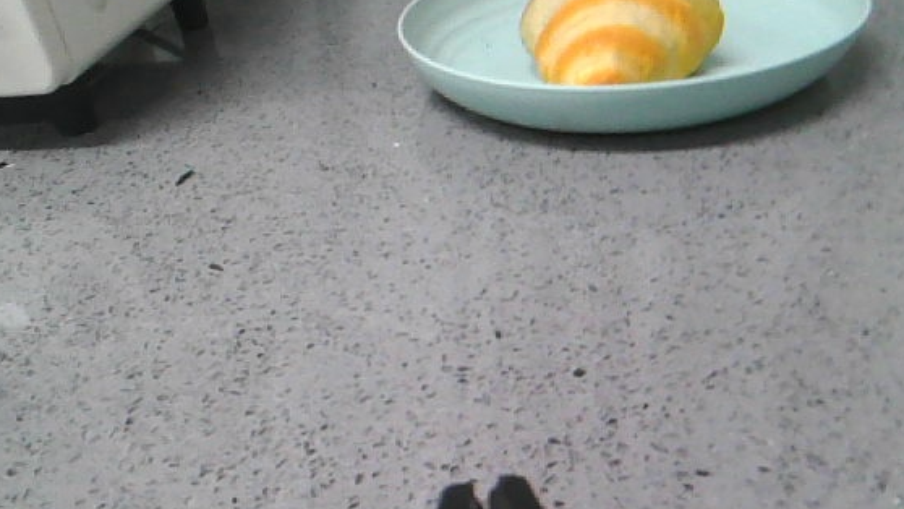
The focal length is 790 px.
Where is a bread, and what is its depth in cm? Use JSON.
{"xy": [621, 20], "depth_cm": 30.7}
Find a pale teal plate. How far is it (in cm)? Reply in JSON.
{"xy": [775, 44], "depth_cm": 36.2}
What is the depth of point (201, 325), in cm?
23.7
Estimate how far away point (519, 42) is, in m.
0.401
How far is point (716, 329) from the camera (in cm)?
21.5
